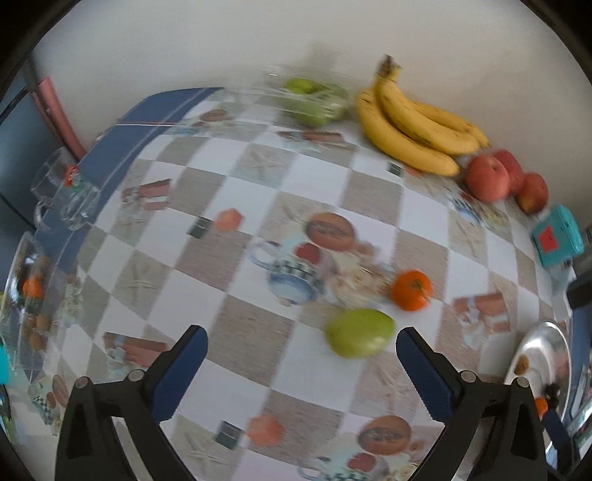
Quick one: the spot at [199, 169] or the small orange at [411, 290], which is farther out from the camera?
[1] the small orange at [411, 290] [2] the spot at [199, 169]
2
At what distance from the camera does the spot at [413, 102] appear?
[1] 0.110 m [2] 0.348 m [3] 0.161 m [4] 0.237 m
4
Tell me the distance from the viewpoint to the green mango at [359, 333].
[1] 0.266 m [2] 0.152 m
2
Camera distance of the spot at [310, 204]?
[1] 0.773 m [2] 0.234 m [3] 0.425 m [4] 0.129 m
2
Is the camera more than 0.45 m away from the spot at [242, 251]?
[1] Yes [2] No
2
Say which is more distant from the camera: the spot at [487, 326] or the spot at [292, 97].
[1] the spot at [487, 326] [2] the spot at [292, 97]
2
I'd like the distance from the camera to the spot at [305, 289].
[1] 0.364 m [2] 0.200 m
2
